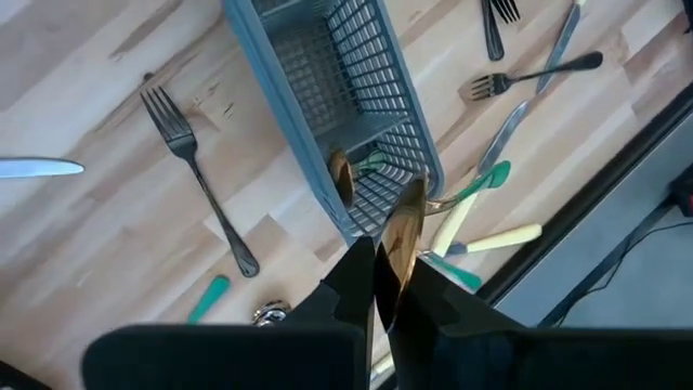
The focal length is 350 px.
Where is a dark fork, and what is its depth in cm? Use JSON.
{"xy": [174, 128], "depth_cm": 32.8}
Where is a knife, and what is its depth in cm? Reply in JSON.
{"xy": [574, 16], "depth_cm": 41.4}
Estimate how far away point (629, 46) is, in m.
0.448
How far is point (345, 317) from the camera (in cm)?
6.0
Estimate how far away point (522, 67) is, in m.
0.413
